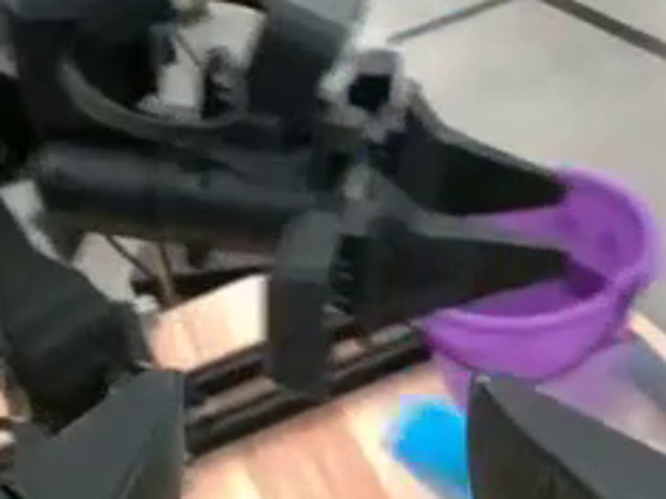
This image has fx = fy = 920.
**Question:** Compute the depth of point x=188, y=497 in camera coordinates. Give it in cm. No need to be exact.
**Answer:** 65 cm

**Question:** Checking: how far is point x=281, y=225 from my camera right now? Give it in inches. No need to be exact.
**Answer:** 14 in

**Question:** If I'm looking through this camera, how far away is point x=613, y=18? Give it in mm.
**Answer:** 3088 mm

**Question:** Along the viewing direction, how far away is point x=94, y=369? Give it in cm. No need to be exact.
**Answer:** 60 cm

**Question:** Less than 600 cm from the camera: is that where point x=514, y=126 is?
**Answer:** Yes

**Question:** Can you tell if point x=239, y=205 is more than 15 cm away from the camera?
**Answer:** Yes

